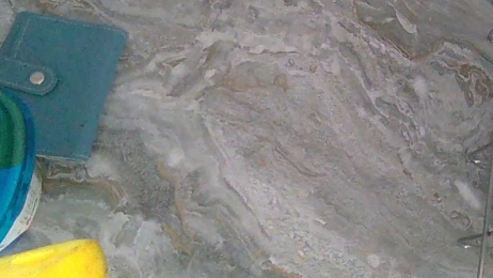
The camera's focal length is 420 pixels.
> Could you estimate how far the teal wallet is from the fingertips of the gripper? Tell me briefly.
Roughly 28.4 centimeters.
